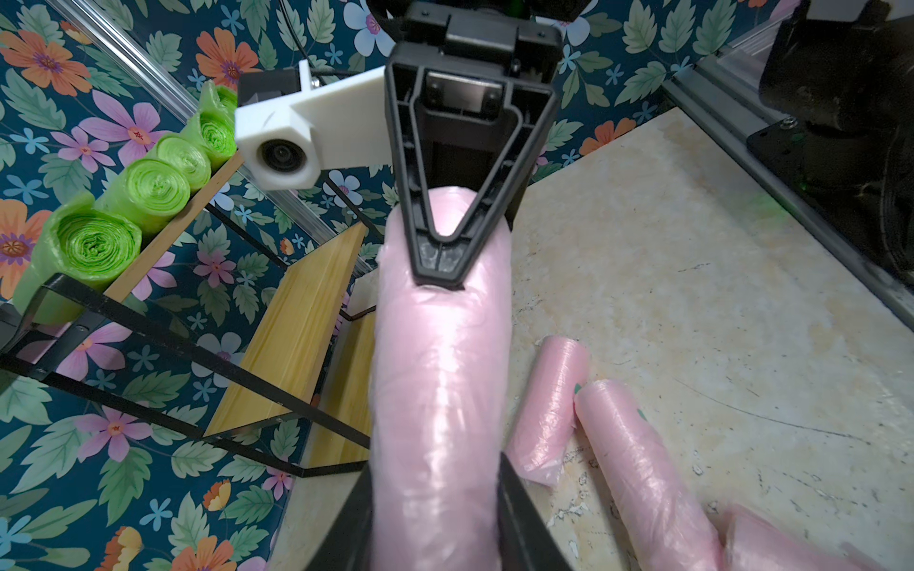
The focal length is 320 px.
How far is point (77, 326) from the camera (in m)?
0.23
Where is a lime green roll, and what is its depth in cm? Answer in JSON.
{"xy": [147, 195], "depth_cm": 26.2}
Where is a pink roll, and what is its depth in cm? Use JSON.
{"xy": [442, 334], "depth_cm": 9.0}
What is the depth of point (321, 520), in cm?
45.5
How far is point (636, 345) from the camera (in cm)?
34.6
